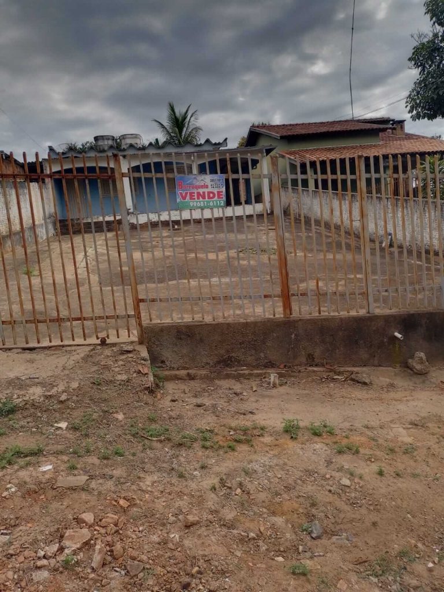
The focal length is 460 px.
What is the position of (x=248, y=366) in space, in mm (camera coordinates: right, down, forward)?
(296, 779, 5055)

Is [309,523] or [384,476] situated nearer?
[309,523]

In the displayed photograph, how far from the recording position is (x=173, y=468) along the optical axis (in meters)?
3.14

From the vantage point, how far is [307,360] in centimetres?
508

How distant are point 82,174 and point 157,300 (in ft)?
4.77

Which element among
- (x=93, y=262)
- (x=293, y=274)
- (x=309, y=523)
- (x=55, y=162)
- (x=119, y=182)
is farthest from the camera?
(x=55, y=162)

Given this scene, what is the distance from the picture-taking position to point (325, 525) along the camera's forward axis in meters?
2.70

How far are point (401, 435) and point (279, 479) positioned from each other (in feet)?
4.41

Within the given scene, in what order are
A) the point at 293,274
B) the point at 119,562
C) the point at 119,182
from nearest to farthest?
the point at 119,562, the point at 119,182, the point at 293,274

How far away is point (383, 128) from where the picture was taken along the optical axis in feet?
74.7

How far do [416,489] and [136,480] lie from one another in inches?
73.0

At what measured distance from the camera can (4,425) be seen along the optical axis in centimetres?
348

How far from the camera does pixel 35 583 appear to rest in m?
2.09

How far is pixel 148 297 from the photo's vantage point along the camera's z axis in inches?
191

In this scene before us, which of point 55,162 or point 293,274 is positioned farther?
point 55,162

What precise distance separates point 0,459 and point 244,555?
66.5 inches

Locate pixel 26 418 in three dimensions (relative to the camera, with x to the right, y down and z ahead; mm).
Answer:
(-1540, 962, 3613)

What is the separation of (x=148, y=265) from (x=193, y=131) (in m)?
18.2

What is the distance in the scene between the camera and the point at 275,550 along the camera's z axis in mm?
2477

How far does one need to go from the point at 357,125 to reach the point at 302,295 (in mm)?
21732

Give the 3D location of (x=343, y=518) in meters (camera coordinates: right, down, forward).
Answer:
(0.73, 1.34, 2.76)

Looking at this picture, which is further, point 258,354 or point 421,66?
point 421,66

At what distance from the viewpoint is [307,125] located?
81.2ft
